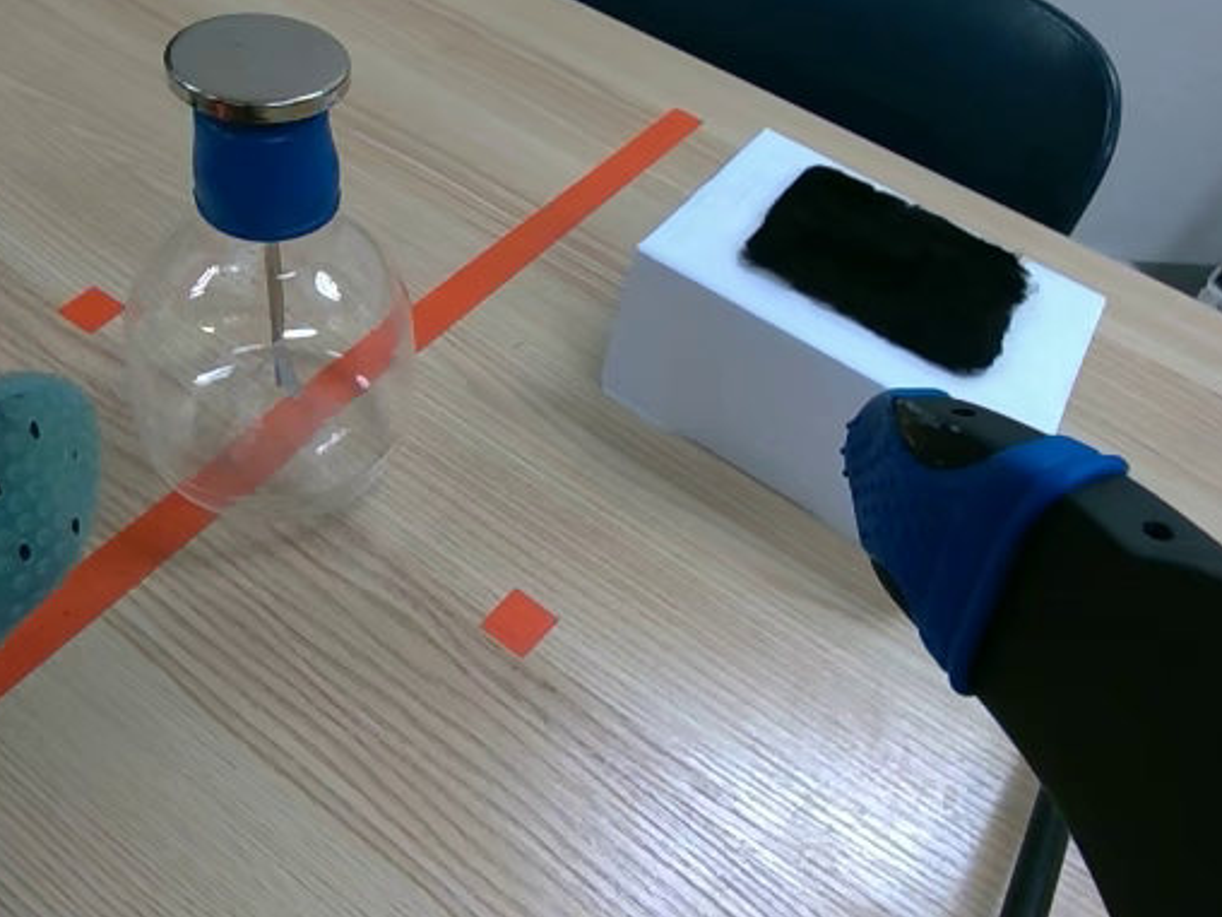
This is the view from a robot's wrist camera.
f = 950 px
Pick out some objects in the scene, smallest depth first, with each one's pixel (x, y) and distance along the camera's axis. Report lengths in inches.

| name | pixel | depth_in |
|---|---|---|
| clear glass bottle | [268, 338] | 10.7 |
| white box | [713, 350] | 13.7 |

